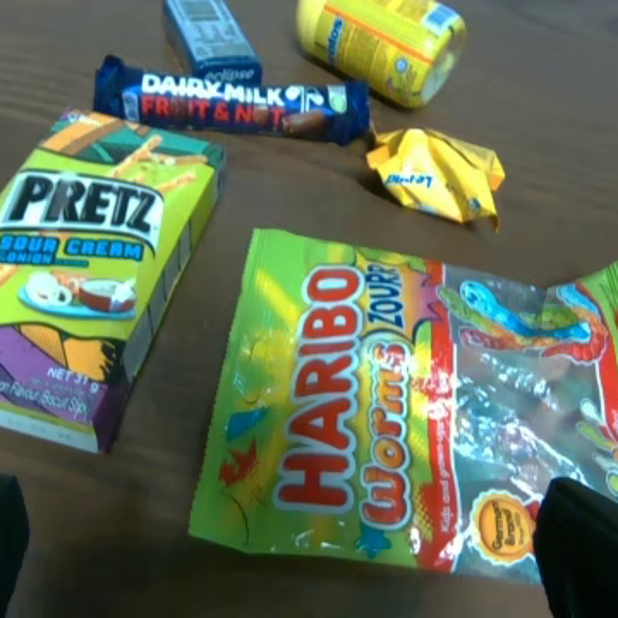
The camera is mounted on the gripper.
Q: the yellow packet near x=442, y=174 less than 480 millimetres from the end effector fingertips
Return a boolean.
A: true
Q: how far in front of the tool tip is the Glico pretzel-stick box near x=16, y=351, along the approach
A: 89 millimetres
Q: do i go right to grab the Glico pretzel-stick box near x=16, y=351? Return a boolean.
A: false
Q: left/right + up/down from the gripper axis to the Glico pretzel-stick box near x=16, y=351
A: left: 86 millimetres; down: 21 millimetres
